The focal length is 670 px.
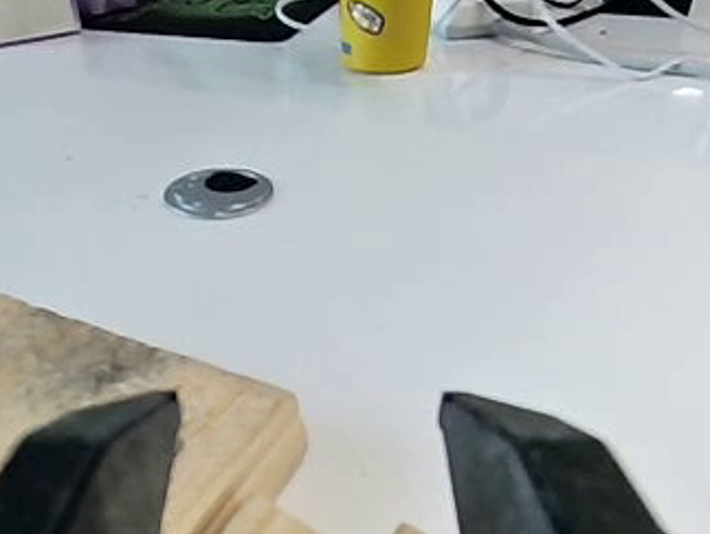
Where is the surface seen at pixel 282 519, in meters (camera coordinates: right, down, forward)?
(-0.018, 0.062, 0.157)

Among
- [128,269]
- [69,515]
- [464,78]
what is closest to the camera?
[69,515]

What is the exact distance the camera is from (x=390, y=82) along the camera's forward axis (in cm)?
53.9

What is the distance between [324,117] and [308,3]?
346 millimetres

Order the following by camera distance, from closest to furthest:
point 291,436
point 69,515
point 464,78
1. point 69,515
2. point 291,436
3. point 464,78

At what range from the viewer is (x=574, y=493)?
0.067 m

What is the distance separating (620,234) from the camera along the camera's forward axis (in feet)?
1.096

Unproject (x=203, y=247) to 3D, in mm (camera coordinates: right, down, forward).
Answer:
(-72, -9, 317)

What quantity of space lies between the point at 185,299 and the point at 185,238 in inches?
2.13

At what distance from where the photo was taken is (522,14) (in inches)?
25.67

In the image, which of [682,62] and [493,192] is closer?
[493,192]

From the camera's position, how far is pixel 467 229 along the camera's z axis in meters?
0.337

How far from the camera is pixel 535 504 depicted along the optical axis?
6.7 centimetres

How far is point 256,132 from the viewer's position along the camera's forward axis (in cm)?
44.6

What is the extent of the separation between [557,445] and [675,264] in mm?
262

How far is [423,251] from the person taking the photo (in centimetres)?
31.7

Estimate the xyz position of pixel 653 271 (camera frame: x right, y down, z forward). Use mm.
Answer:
(128, 4, 306)

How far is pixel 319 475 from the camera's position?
0.197 m

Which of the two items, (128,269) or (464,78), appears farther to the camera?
(464,78)

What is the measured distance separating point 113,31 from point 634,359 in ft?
1.970

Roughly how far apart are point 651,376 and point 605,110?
0.279 meters

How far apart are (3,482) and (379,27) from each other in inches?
20.39

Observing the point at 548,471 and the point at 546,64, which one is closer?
the point at 548,471
